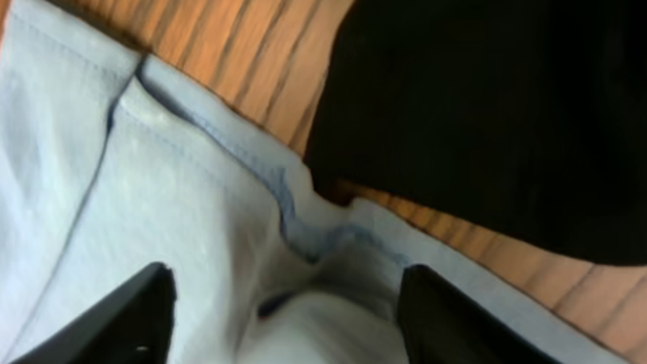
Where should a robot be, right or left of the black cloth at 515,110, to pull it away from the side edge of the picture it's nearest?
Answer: left
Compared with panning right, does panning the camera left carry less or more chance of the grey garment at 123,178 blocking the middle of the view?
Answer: more
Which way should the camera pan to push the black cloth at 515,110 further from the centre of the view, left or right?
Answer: left
